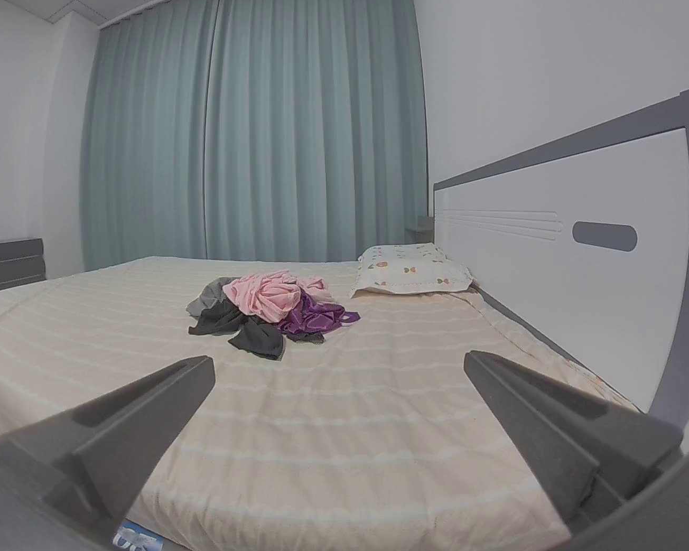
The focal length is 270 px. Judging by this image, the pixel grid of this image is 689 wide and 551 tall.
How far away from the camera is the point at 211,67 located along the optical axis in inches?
65.31

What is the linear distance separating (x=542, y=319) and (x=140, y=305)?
1.194 metres

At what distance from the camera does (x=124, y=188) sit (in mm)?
1963

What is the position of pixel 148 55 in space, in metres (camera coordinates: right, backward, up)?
(-1.842, -1.643, 1.961)

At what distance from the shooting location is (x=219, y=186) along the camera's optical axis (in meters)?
1.901

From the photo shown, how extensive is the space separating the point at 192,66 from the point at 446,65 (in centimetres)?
202.3

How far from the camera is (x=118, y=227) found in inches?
81.22

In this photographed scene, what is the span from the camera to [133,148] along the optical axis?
6.125 ft

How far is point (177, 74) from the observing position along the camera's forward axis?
1684mm

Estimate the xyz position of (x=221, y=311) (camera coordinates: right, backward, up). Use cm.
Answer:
(-34.6, -74.1, -11.0)

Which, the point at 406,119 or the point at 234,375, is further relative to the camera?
the point at 406,119

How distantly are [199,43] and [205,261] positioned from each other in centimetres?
188.6

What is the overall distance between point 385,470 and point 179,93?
2.657m

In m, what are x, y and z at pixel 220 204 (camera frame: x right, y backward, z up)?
(-0.957, -1.925, 0.523)

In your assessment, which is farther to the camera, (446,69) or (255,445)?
(446,69)

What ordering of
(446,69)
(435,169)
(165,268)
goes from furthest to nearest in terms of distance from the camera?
(435,169), (165,268), (446,69)

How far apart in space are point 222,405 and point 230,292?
0.407m

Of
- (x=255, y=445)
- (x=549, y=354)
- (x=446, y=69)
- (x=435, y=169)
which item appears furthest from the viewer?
(x=435, y=169)

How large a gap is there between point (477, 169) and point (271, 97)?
161.4 centimetres

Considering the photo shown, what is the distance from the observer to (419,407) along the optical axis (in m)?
0.431

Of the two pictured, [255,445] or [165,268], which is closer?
[255,445]

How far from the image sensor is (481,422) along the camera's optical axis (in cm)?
37.5

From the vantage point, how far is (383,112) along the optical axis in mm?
1703
